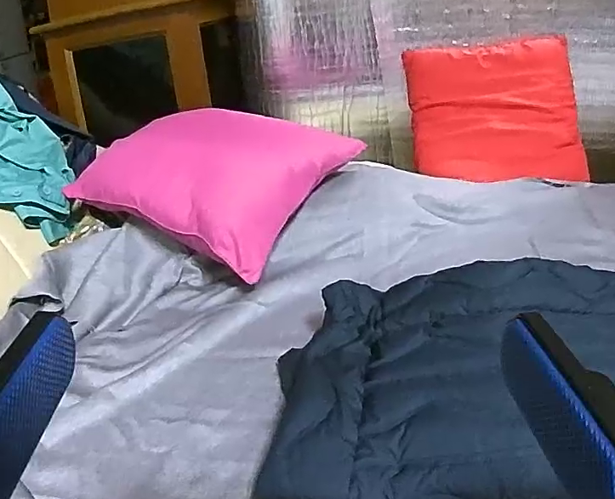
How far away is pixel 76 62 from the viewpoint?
1.148 meters

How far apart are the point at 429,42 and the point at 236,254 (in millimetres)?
766

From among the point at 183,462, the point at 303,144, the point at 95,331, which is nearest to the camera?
the point at 183,462

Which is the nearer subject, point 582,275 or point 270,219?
point 582,275

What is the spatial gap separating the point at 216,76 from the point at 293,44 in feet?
0.692

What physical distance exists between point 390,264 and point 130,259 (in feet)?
1.377

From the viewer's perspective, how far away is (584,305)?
0.534 meters

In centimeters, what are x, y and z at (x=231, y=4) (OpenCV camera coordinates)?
(-19.2, -62.1, 121.9)

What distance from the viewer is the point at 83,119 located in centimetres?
122.2

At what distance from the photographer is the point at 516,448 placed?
0.395 m

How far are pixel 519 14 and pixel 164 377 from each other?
42.79 inches

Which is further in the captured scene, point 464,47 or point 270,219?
point 464,47

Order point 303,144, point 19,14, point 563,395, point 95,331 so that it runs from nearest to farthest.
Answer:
point 563,395, point 95,331, point 303,144, point 19,14

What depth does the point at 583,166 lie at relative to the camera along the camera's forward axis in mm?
1033

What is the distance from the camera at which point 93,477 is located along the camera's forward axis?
0.493 meters

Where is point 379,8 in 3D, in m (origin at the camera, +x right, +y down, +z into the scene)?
(0.179, -0.571, 1.146)

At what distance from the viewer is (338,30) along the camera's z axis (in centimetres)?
119.3

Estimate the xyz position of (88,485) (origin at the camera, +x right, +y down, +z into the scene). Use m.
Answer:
(-0.226, 0.261, 0.483)

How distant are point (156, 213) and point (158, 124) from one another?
0.201 meters

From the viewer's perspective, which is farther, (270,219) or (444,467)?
(270,219)

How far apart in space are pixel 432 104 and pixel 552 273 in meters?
0.671

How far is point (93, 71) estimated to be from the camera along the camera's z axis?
117.9 cm

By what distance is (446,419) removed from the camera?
1.435ft
